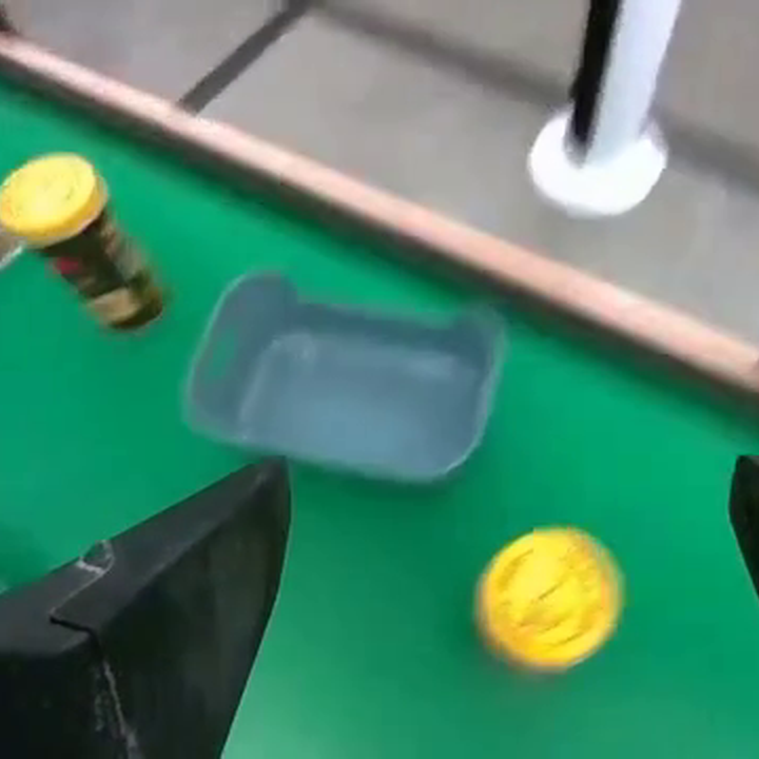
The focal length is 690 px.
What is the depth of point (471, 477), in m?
0.396
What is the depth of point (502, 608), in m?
0.267
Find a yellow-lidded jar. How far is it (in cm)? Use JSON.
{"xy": [545, 597], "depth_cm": 26.6}
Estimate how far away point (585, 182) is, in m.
1.563
